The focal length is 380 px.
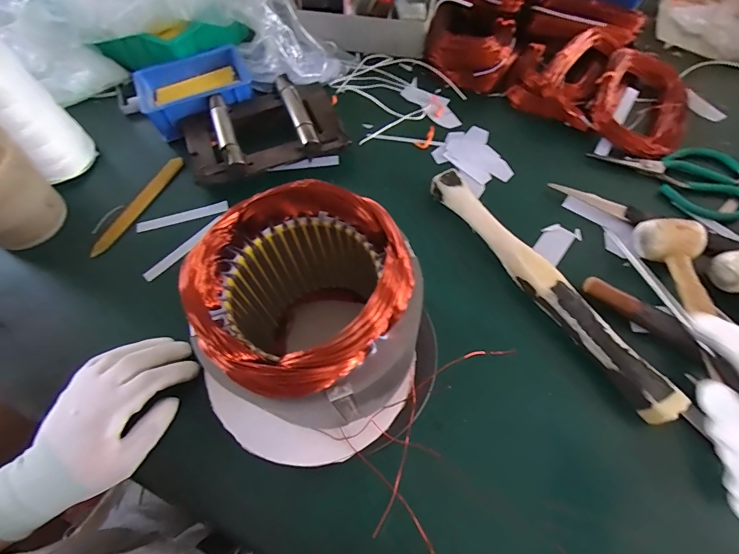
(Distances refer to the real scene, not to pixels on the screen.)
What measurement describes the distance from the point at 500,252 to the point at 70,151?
56.5 cm

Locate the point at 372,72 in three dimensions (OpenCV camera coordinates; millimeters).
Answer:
(4, -317, 588)

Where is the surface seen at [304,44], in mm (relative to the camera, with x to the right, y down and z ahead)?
(-101, -362, 590)

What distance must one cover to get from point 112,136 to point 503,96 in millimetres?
597

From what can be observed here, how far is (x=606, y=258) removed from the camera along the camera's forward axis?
42.5 centimetres

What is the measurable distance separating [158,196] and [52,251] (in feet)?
0.460

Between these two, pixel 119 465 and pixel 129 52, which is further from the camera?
pixel 129 52

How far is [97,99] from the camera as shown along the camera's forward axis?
1.980 feet

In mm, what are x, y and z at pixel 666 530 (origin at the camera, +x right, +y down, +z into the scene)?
(223, 190, 285)

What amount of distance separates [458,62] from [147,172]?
485 mm

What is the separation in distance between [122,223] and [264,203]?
0.314 m

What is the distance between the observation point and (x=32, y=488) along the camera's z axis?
31.6 centimetres

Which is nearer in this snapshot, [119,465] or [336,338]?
[336,338]

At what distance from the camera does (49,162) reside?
477mm

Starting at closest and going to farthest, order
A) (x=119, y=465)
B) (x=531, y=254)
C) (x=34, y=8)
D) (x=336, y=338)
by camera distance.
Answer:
(x=336, y=338)
(x=119, y=465)
(x=531, y=254)
(x=34, y=8)

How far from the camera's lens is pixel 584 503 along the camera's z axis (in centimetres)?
31.2

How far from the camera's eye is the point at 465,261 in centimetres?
43.4

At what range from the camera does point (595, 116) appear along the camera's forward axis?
508mm

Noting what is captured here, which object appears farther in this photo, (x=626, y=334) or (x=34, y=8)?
(x=34, y=8)

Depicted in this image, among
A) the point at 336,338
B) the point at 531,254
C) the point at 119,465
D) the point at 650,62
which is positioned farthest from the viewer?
the point at 650,62

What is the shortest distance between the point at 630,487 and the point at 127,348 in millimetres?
462

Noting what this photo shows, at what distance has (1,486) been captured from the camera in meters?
0.319

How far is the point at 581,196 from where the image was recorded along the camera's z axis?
46.3 centimetres
